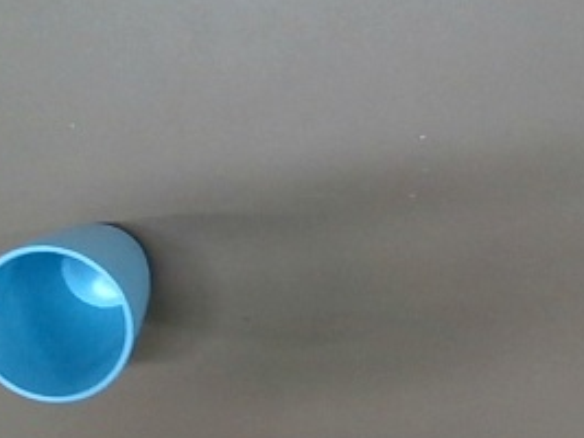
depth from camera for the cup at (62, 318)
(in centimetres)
48.1

